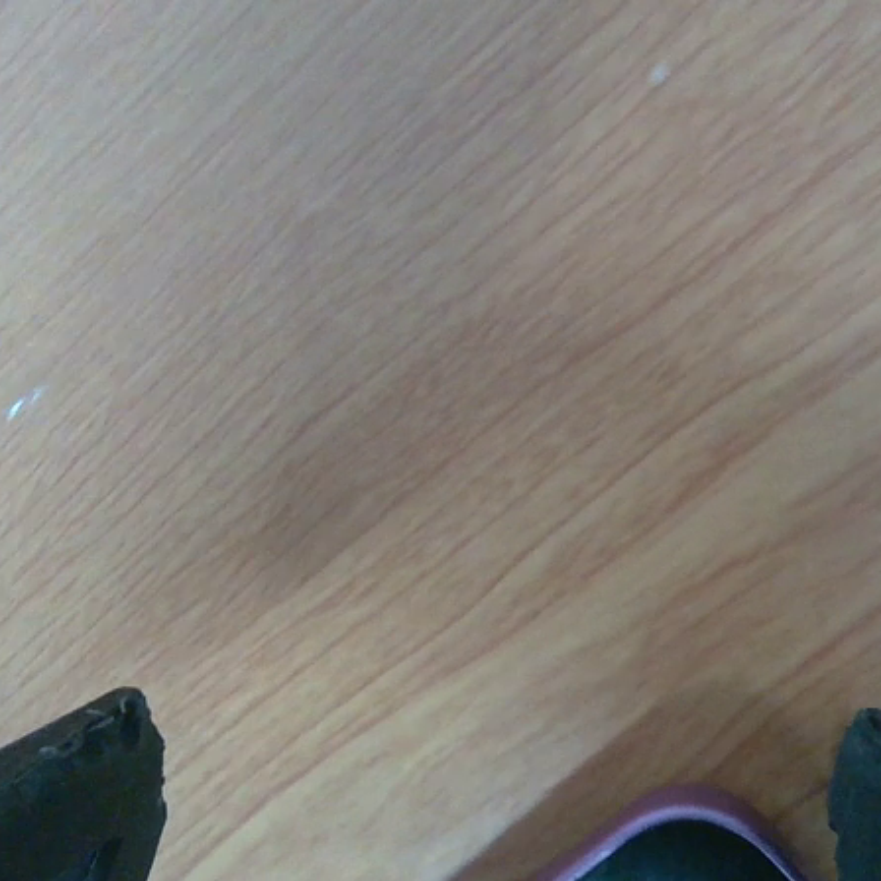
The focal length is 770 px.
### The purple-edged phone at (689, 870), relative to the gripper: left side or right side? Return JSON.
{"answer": "right"}

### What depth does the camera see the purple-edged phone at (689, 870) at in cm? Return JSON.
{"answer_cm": 10.0}

